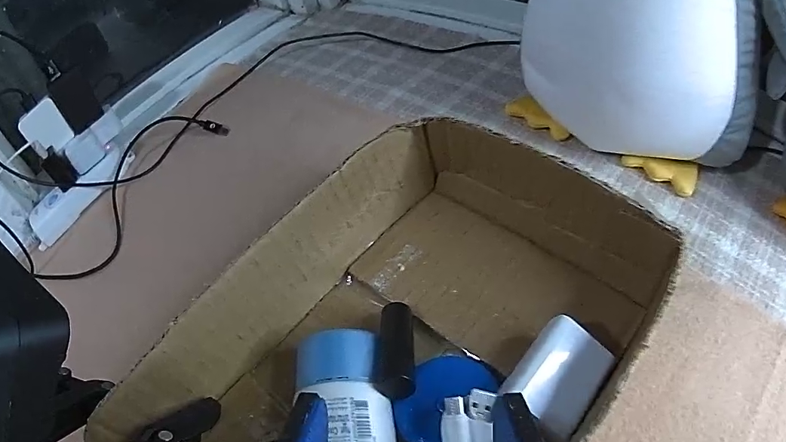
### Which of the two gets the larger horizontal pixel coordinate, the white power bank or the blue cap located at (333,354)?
The white power bank

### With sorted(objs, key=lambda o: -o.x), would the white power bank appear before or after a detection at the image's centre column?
Before

